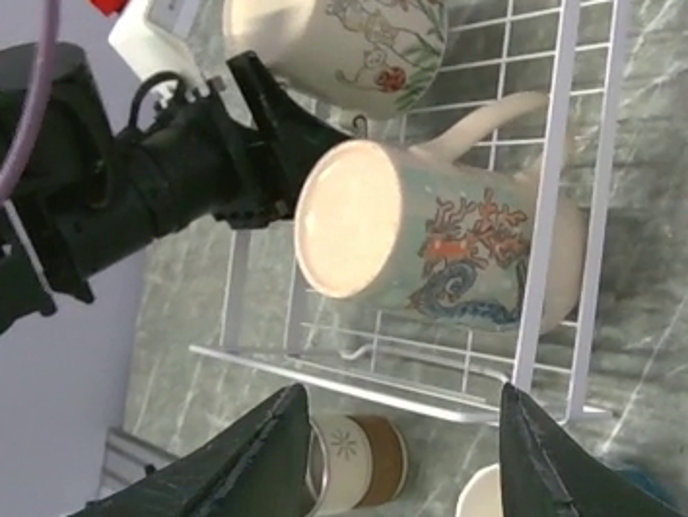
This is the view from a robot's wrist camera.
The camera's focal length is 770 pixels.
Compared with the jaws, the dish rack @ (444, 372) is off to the right.
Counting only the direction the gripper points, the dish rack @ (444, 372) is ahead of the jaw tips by 0.24 m.
